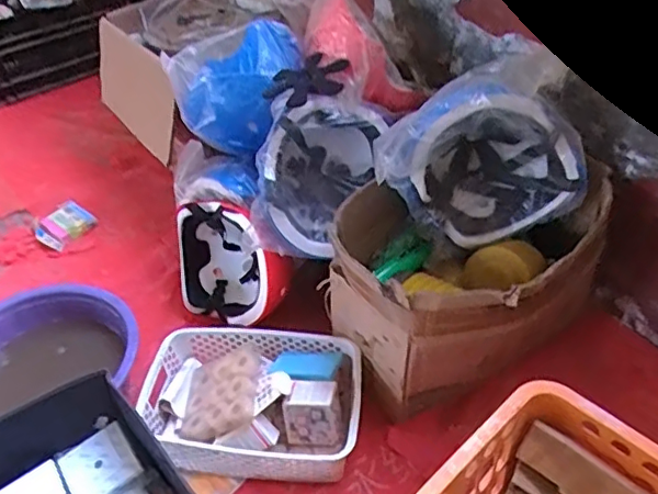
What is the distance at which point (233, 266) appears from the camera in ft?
3.578

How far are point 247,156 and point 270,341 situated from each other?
0.304m

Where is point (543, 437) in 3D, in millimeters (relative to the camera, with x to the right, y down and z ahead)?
(206, 183, 597)

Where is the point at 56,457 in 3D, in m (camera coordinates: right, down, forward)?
(-0.348, 0.268, 0.789)

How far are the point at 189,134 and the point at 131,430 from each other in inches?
18.37

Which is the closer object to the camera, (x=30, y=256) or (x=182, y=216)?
(x=182, y=216)

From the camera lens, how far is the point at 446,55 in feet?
3.421

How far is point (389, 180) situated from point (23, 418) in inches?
21.16

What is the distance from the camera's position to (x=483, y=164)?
91.8 centimetres

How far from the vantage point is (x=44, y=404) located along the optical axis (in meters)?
0.742

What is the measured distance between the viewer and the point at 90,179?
55.06 inches

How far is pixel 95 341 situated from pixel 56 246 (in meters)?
0.345

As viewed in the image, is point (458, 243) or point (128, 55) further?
point (128, 55)

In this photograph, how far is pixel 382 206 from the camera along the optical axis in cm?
89.6

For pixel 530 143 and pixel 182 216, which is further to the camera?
pixel 182 216

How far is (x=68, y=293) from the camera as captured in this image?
3.329ft

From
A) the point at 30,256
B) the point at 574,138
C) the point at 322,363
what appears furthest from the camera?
the point at 30,256

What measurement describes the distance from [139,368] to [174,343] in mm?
117

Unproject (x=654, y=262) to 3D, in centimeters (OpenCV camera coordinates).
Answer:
(46.5, 2.3, 89.1)

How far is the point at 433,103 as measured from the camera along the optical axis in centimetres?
76.3

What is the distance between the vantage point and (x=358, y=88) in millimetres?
887

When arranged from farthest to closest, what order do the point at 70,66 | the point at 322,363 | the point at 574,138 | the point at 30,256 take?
the point at 70,66, the point at 30,256, the point at 322,363, the point at 574,138

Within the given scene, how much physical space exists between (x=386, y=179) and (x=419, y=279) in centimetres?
13.9
